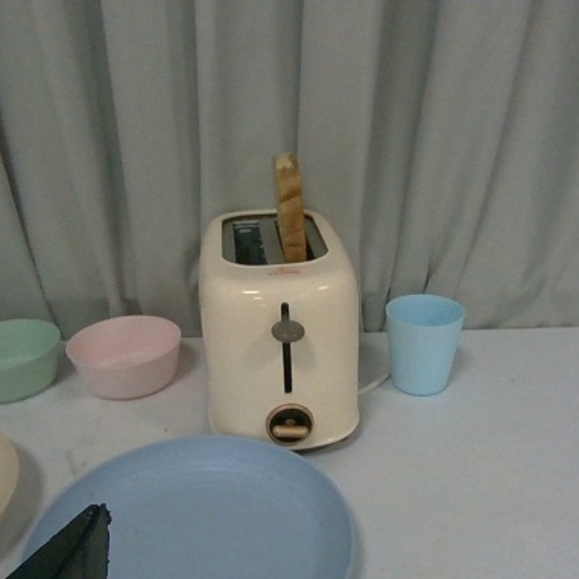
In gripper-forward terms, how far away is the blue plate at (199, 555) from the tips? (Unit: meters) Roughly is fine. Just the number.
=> 0.23
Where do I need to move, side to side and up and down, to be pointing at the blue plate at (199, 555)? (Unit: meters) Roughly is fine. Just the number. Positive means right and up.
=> [-0.07, -0.26]
